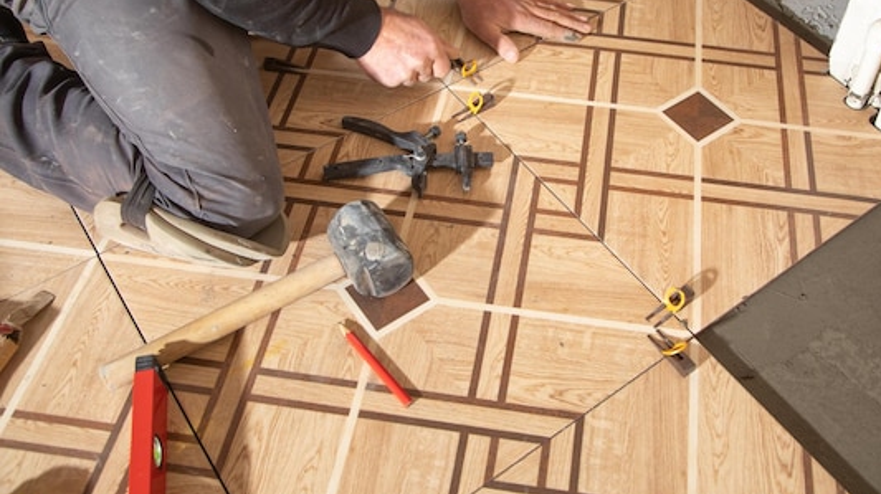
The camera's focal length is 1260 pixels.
the tile spacer clamp near [410, 159] how wide
(Unit: metres) Tell me briefly. The physical width of the tile spacer clamp near [410, 159] comes out to 0.08 metres.
Is the wooden mallet handle's width under 0.01 metres? Yes or no? no
the red pencil, width
(Unit: metres) Tell me briefly. Measured across, the red pencil comes to 0.01 metres.
Next: overall length of the wooden mallet handle. (Unit: metres) Tell me briefly. Physically, the wooden mallet handle is about 0.29 metres in length.
Okay, and how long is the tile spacer clamp near [410, 159] in metres? Tell me briefly. At full length, the tile spacer clamp near [410, 159] measures close to 0.20 metres.
